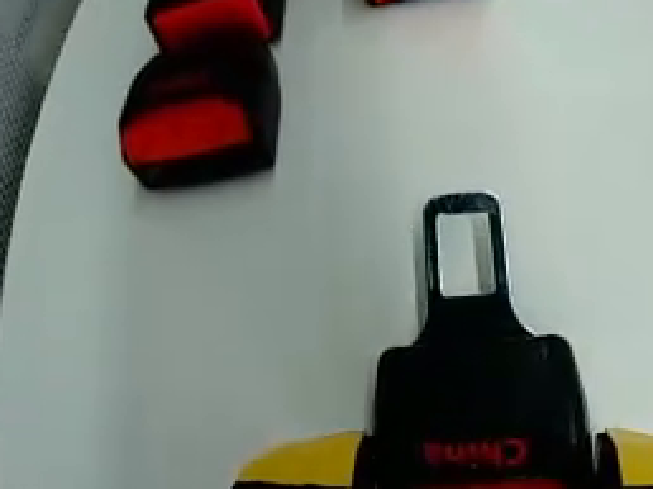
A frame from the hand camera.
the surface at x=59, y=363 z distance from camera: 172mm
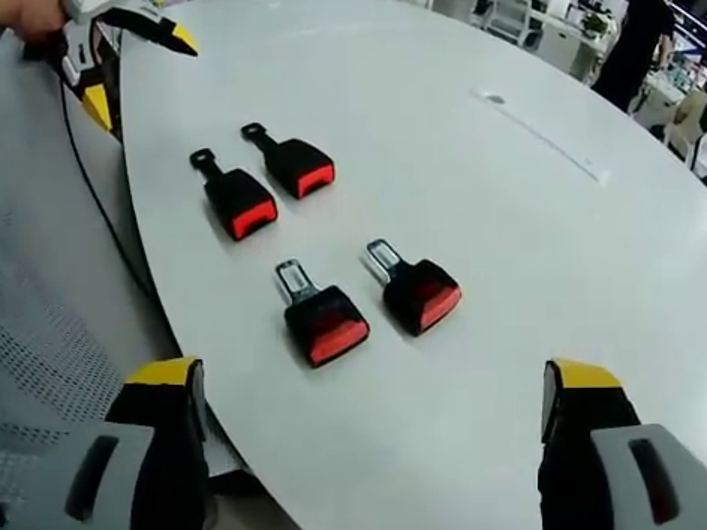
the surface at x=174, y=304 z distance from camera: 240mm
